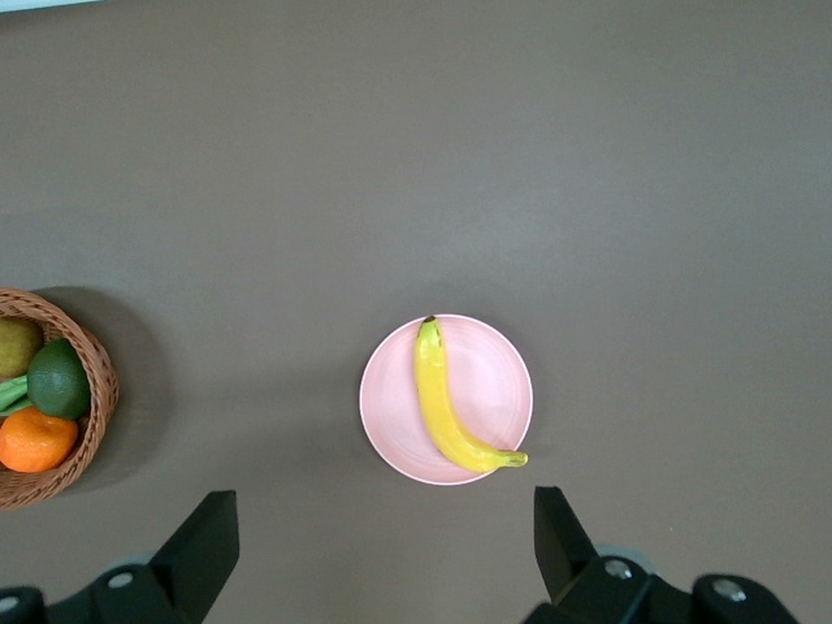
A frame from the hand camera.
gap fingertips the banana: 417 mm
